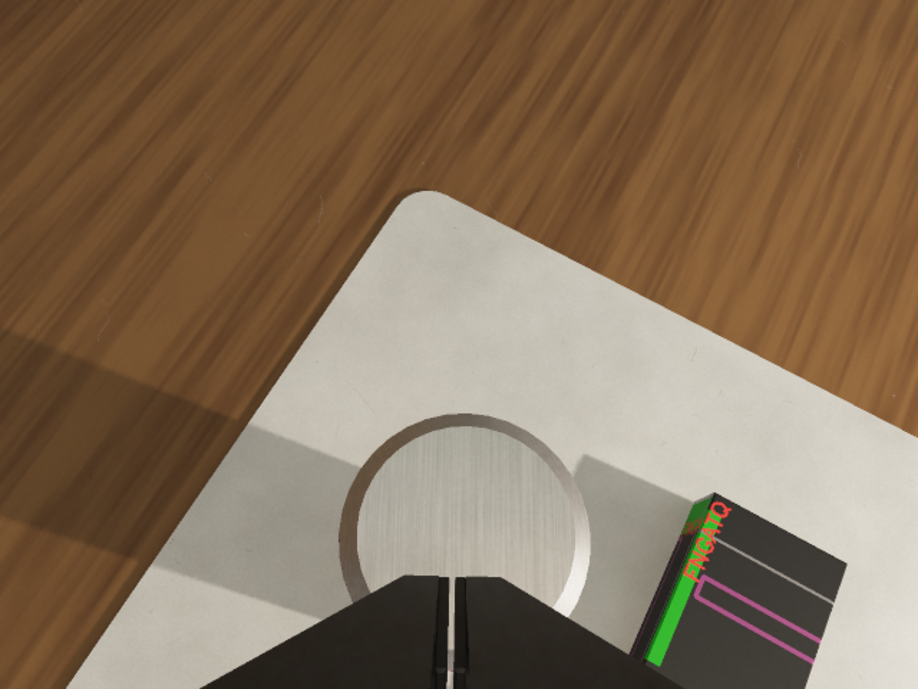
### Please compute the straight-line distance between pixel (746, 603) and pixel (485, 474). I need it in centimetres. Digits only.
15.1

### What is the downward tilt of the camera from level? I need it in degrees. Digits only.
69

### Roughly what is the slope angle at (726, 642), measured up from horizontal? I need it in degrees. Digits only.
0

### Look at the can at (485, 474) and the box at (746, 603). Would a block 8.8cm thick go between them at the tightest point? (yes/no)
no

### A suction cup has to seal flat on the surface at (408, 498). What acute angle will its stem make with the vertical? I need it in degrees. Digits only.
0

